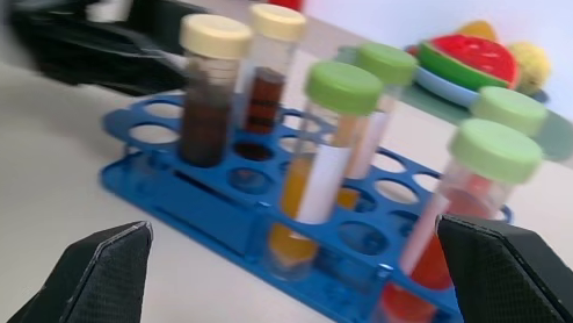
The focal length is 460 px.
Prompt: If the image is given a quarter turn clockwise, would the green cap at column 497, row 151 end up above or below the test tube?
1: below 2: above
Response: 1: below

Prompt: Treating the picture as a map oriented with south at the top, which is further south: the test tube or the green cap at column 497, row 151?
1: the green cap 2: the test tube
Response: 2: the test tube

Prompt: If a cursor moved straight across the picture from left to right, would it pass the green cap at column 497, row 151 before the test tube?
1: yes 2: no
Response: 2: no

